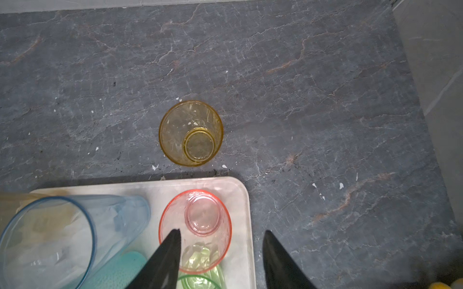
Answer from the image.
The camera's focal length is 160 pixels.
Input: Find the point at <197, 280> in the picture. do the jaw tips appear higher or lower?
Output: higher
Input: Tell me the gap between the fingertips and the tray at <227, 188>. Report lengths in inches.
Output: 7
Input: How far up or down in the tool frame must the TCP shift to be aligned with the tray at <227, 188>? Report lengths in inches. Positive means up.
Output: -4
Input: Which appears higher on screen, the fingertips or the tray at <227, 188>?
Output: the tray at <227, 188>
